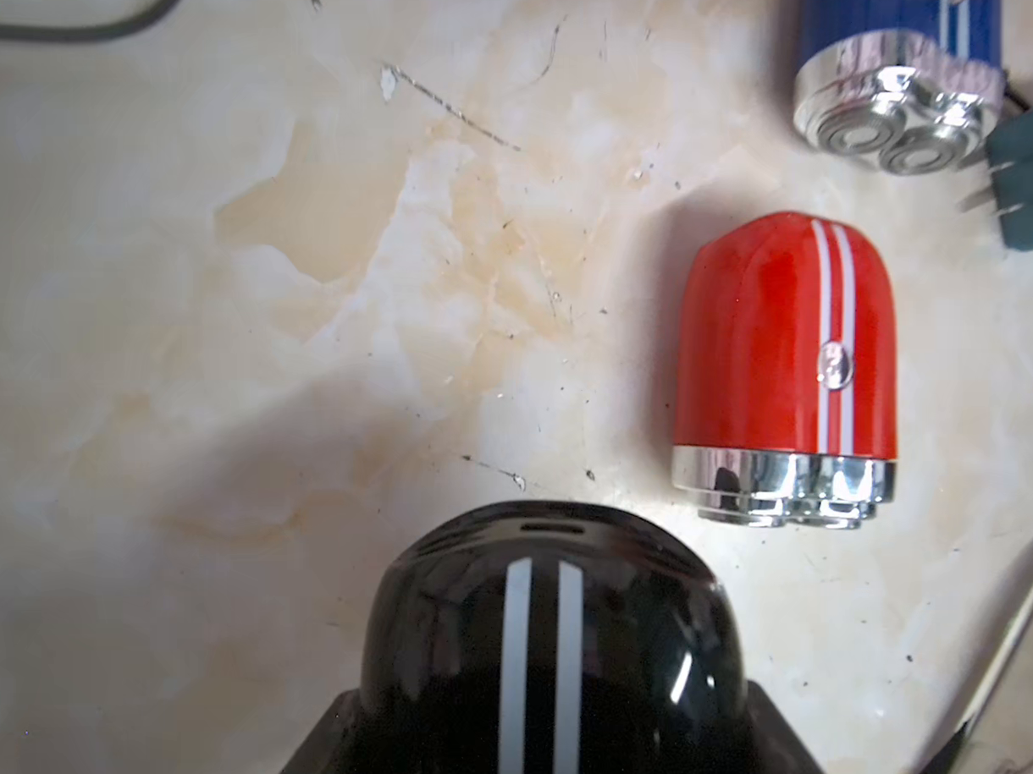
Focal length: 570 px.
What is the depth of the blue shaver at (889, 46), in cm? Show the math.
Real size ≈ 5.0 cm
Opposite edges: (800, 46), (1000, 46)
Size in the image = 1000 − 800 = 200 px
Distance from the camera = focal length × real size / size in the image = 570 × 5.0 / 200 = 14.2 cm
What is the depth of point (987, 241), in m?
0.193
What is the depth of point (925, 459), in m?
0.182
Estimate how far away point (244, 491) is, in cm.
11.9
